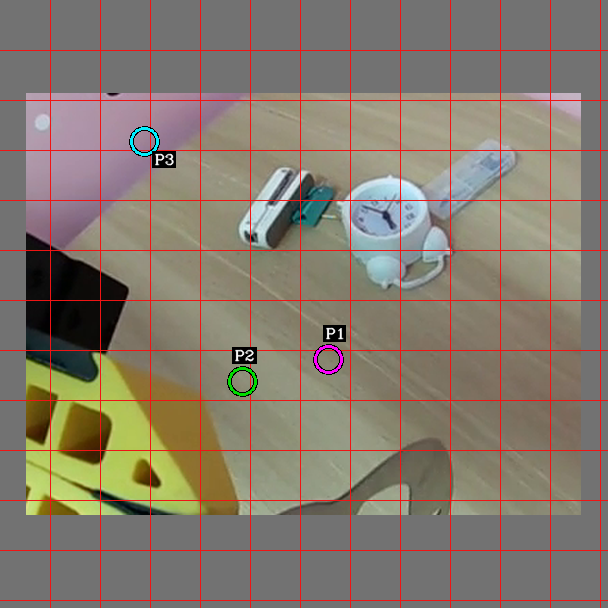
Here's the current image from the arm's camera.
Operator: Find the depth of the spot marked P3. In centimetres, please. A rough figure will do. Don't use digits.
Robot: Eighty-one centimetres
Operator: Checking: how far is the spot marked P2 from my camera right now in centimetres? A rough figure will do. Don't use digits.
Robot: Fifty-two centimetres
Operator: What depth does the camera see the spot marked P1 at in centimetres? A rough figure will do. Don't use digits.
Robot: Fifty-one centimetres
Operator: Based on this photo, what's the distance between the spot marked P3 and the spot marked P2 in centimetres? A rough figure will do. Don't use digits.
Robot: Forty-seven centimetres
